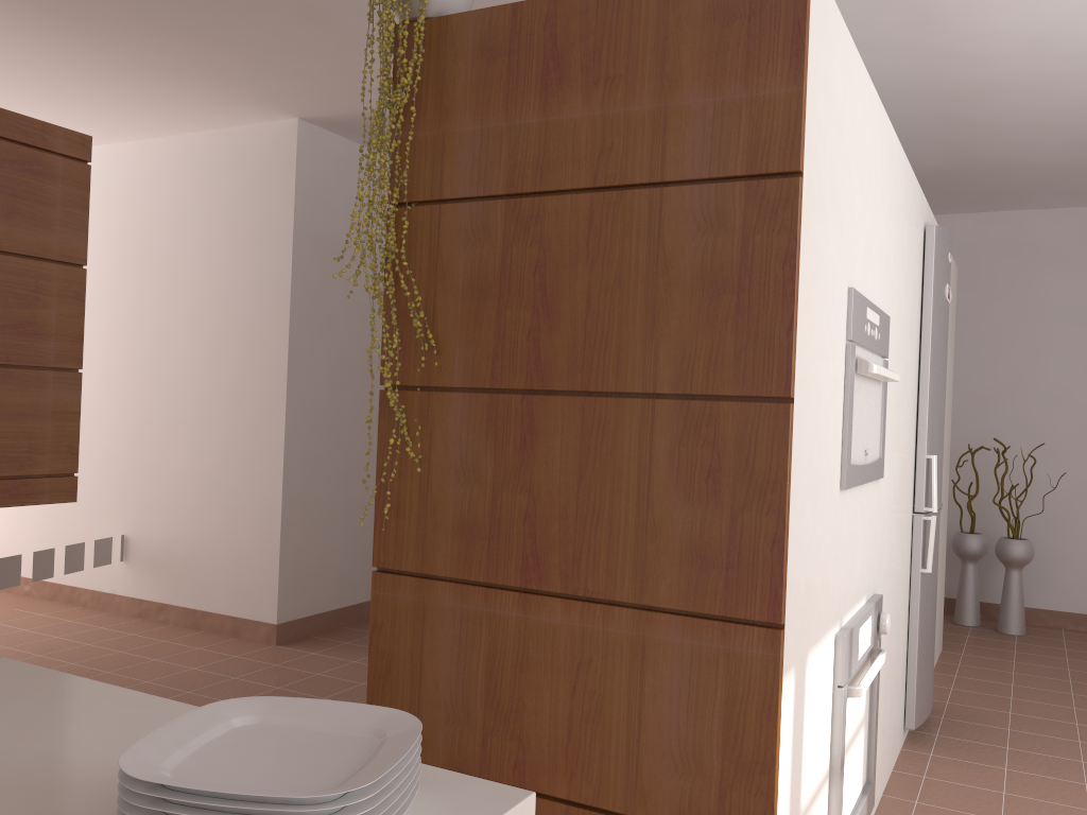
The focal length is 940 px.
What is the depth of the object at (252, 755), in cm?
81.5
